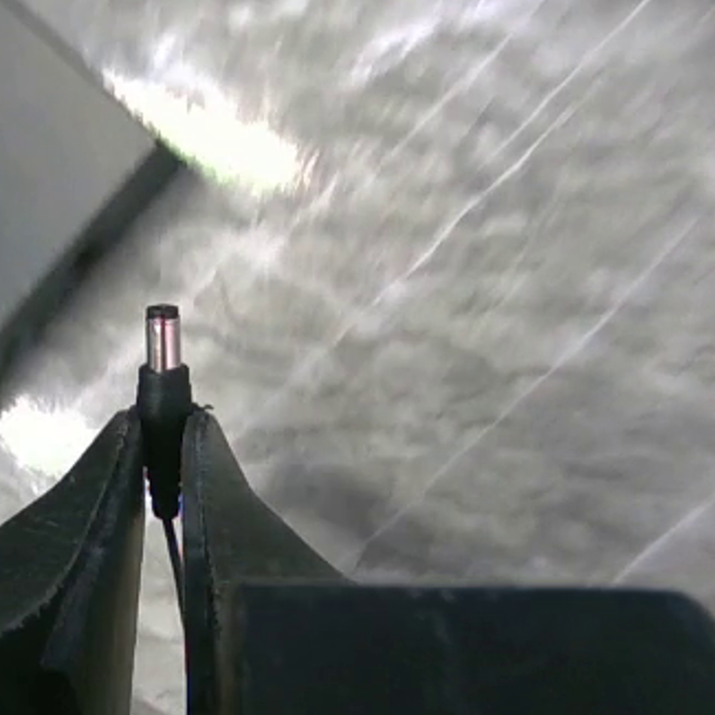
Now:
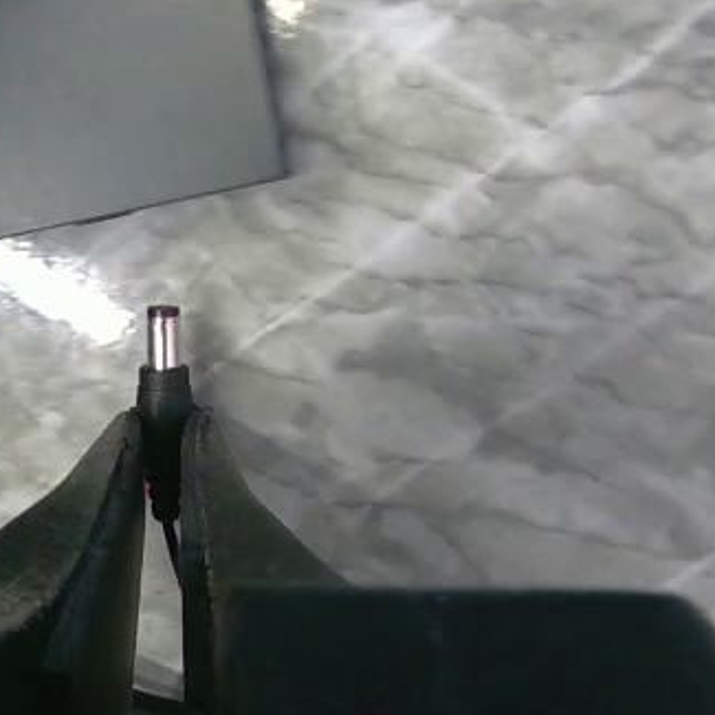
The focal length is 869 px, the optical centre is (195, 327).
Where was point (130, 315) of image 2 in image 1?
hidden
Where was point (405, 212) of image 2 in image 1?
[275, 380]
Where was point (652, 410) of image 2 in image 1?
[491, 514]
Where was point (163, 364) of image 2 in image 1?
moved
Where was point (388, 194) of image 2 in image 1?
[260, 368]
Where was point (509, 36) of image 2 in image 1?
[330, 243]
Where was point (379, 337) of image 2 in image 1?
[270, 479]
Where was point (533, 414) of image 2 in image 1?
[399, 527]
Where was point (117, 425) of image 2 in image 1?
on the gripper
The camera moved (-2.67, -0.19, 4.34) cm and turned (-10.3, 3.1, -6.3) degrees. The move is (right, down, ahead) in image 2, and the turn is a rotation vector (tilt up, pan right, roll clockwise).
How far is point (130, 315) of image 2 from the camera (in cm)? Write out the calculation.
In image 1: hidden, so can't triangulate
Estimated depth ≈ 15.2 cm
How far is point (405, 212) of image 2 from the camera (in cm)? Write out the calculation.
In image 1: (275, 380)
Lens distortion: small
Without the rotation = (275, 380) rotated by (10.3, -3.1, 6.3) degrees = (230, 230)
Shift in x = 230 - 405 = -175 px
Pixels from centre = 230 - 195 = 35 px
Depth = (focal length × move right - pixels from centre × move ahead) / shift = (869 × (-2.67) - 35 × 4.34) / (-175) = (-2320.23 - 151.9) / (-175) = -2472.13 / (-175) = 14.1 cm
